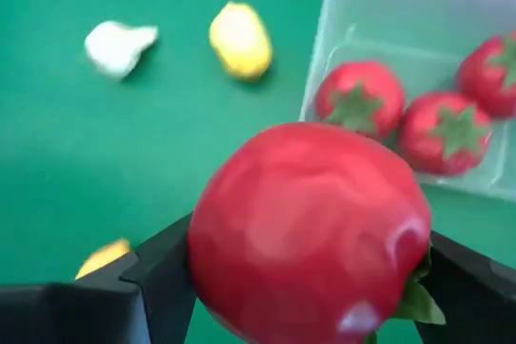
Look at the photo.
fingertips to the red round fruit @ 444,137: 170 mm
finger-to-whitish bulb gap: 280 mm
